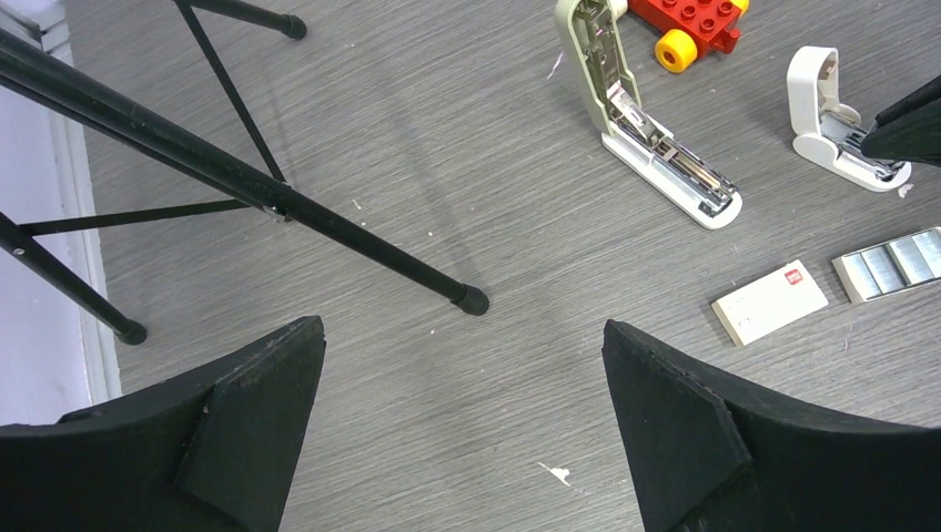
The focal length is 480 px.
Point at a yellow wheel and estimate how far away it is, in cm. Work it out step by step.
Position in the image: (675, 49)
Endpoints: (662, 37), (689, 64)
Span in pixels = sqrt((689 - 662)^2 + (64 - 37)^2) = 38 px
Actual span: about 2.6 cm
Distance = focal length * actual span / span in pixels = 480 * 2.6 / 38 = 32.8 cm
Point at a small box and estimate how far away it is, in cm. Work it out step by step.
Position in the image: (769, 304)
Endpoints: (725, 326), (814, 281)
Span in pixels = sqrt((814 - 725)^2 + (326 - 281)^2) = 100 px
Actual span: about 5.8 cm
Distance = focal length * actual span / span in pixels = 480 * 5.8 / 100 = 27.8 cm
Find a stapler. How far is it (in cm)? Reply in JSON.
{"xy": [825, 119], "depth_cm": 29.5}
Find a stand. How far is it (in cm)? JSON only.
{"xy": [37, 77], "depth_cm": 16.0}
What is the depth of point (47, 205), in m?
0.453
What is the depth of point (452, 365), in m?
0.338
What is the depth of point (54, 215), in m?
0.447
